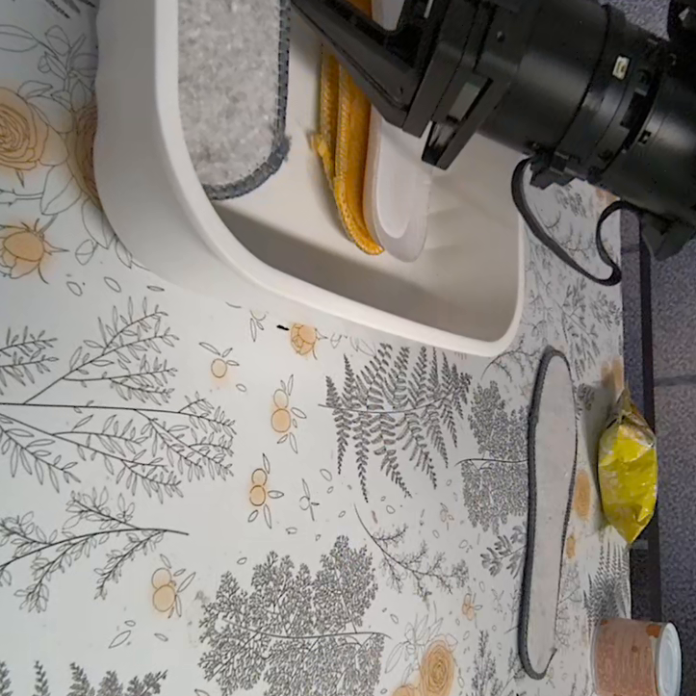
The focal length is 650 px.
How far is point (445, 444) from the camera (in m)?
0.436
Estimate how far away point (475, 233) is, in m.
0.398
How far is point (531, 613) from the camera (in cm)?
51.7
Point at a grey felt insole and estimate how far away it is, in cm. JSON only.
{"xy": [556, 403], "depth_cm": 58.8}
